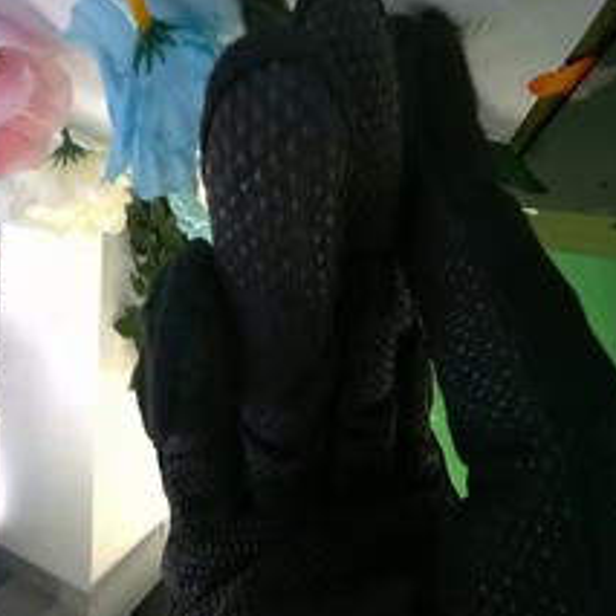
**Question:** Need depth of the blue flower at (163, 82) from the camera. Give it in centimetres. Roughly is fine. Answer in a sentence.
**Answer:** The estimated depth of the blue flower at (163, 82) from the camera is 9 cm.

**Question:** Estimate how far from the lens the pink flower at (24, 111) is. Give it in centimetres. Roughly is fine. Answer in a sentence.
**Answer:** The pink flower at (24, 111) is at a depth of 11 cm.

**Question:** Along the viewing direction, how far away is point (195, 148), in centimetres? Roughly is fine. Answer in a sentence.
**Answer:** The distance from the camera to point (195, 148) is 9 cm.

**Question:** So is point (70, 62) further from the camera than 7 cm, would you say? (Y/N)
**Answer:** Y

**Question:** Distance of point (93, 478) from the lens, in centimetres? Roughly is fine. Answer in a sentence.
**Answer:** The distance between the camera and point (93, 478) comes out to 266 cm.

**Question:** Quick one: depth of point (56, 478), in centimetres? Roughly is fine. Answer in a sentence.
**Answer:** Point (56, 478) appears at a camera distance of 270 cm.

